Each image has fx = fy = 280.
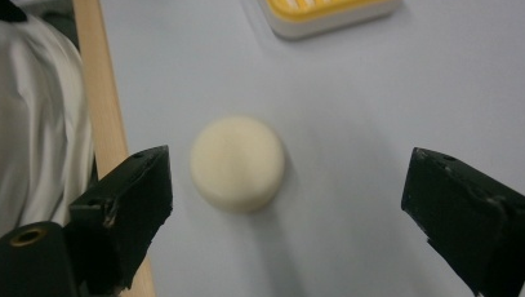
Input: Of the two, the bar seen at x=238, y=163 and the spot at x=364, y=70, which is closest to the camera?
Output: the bar seen at x=238, y=163
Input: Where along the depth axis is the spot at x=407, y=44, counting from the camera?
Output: 265 millimetres
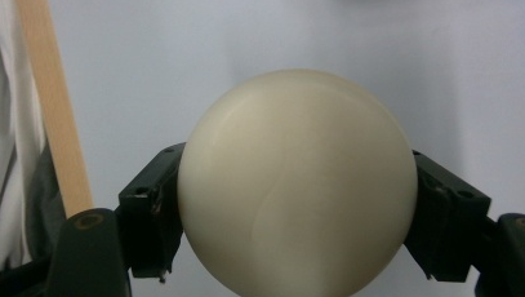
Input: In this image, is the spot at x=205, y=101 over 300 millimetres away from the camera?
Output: no
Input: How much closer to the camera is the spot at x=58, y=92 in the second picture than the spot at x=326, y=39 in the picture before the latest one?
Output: 85 millimetres
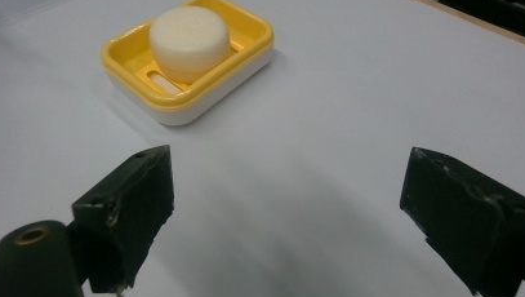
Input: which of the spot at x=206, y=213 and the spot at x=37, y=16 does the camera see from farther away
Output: the spot at x=37, y=16
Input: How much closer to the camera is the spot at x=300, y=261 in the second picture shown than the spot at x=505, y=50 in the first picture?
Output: 198 millimetres
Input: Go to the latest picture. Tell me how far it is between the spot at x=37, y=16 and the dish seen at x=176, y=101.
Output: 228 millimetres
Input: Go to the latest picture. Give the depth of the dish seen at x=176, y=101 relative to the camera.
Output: 196 millimetres
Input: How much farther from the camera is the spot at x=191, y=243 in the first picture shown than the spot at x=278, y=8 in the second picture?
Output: 36 millimetres
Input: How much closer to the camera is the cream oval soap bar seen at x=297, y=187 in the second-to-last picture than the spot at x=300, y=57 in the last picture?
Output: 219 millimetres
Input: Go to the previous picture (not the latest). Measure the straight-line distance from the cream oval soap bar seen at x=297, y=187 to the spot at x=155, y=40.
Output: 140 millimetres
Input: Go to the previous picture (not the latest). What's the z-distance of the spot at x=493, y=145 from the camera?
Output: 167 millimetres
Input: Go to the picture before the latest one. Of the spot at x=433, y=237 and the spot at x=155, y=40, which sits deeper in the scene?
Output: the spot at x=155, y=40
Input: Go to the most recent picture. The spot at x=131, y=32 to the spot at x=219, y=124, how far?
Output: 106 millimetres
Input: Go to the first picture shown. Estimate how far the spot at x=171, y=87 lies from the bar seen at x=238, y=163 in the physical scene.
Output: 111 millimetres
